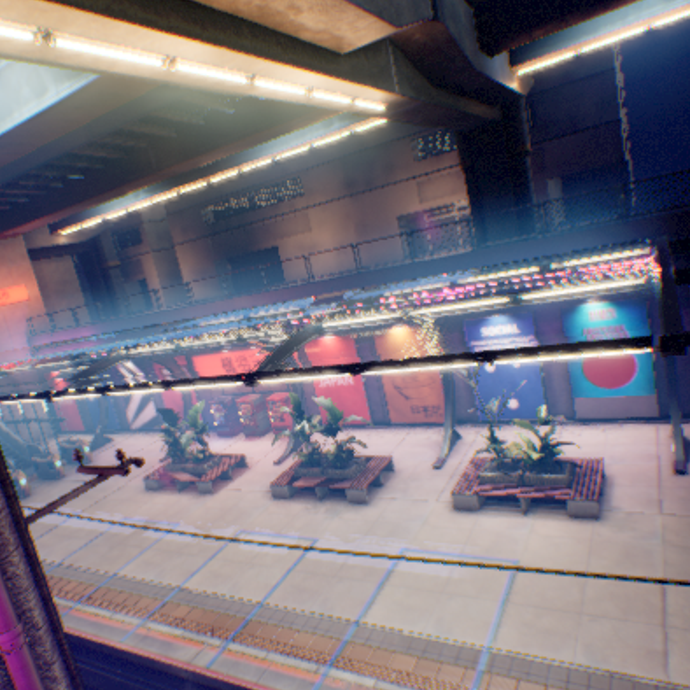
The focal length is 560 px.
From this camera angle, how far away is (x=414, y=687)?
11.2 meters

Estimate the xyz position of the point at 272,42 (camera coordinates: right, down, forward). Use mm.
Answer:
(-1479, -5849, 11049)

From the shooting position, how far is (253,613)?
1423 cm

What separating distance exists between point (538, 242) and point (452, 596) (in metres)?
13.2

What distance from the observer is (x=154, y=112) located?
2225 centimetres

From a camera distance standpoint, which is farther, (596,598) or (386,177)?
(386,177)

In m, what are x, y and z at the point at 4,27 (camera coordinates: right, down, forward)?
(-4.31, -4.00, 6.75)

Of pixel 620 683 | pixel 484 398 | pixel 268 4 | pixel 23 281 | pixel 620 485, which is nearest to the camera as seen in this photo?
pixel 268 4

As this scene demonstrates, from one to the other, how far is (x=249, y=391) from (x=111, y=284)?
22.5 m

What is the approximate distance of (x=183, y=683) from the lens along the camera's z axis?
12884mm

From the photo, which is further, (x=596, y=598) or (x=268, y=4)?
(x=596, y=598)

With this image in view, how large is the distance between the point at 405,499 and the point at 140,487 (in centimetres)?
1265

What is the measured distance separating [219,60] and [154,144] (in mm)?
18592

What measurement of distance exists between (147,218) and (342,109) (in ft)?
147

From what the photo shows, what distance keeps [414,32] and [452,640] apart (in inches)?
624

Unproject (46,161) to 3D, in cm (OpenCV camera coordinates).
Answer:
(-1421, -866, 2535)

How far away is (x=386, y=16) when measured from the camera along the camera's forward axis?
495 inches

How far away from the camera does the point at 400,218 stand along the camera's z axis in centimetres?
4507

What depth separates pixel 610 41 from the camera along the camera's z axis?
24001 mm

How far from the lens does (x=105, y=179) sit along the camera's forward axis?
93.7 ft

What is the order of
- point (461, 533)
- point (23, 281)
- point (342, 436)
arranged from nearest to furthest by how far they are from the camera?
point (461, 533), point (342, 436), point (23, 281)

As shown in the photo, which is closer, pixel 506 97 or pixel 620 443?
pixel 620 443

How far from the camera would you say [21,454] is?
1256 inches
